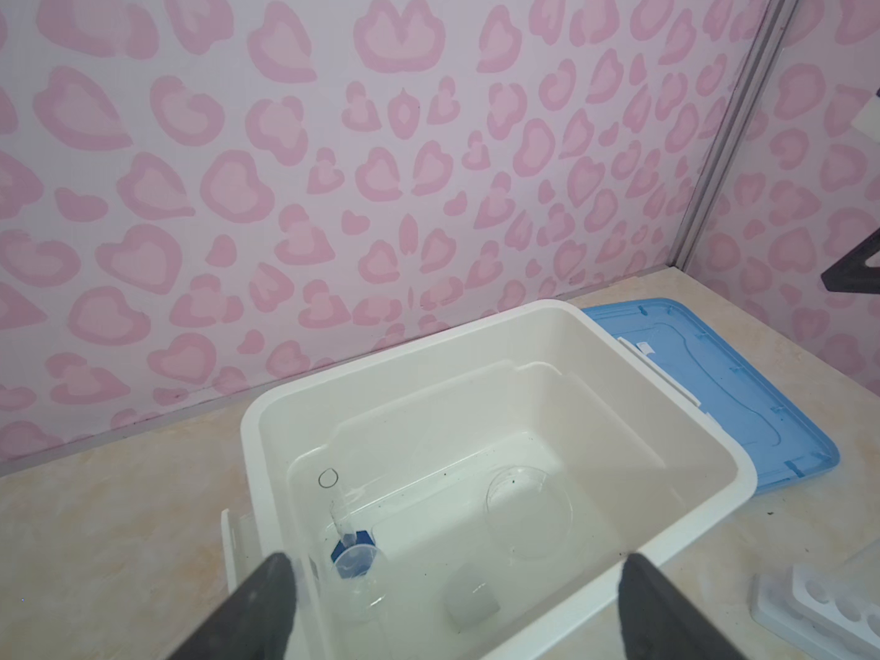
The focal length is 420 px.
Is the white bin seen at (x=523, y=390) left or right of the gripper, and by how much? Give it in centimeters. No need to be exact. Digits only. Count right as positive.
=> 9
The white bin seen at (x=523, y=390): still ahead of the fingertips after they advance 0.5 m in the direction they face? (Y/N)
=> N
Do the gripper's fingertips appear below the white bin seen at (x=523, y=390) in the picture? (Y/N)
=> Y
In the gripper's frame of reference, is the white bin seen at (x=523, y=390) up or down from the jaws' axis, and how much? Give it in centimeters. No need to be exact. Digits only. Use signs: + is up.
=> -18
